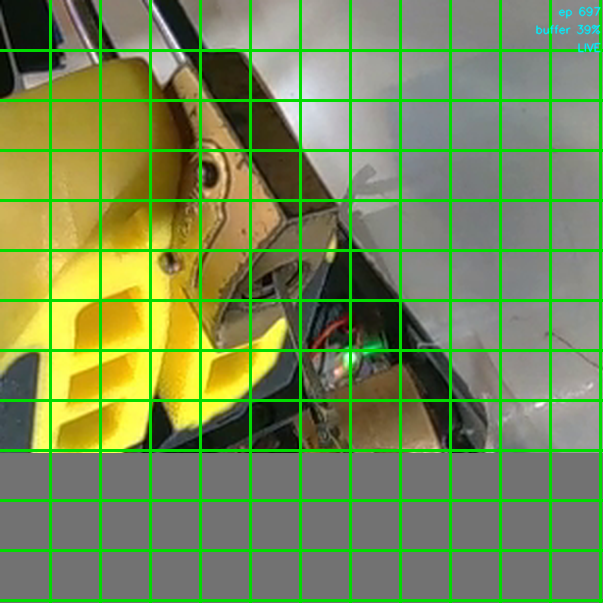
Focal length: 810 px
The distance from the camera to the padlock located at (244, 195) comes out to 0.09 m.
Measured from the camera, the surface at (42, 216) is 0.10 m away.
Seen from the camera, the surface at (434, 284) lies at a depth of 0.27 m.
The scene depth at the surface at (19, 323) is 0.10 m.
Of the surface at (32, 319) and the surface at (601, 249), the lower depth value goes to the surface at (32, 319).
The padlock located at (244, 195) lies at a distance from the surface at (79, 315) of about 0.03 m.
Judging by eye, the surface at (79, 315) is 0.11 m from the camera.
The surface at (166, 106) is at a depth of 0.10 m.
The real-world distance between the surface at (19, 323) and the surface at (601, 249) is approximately 0.10 m.
